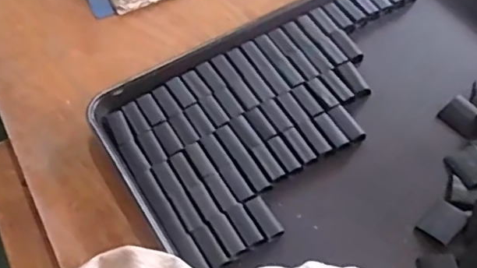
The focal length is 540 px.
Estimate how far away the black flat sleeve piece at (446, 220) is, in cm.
40.7
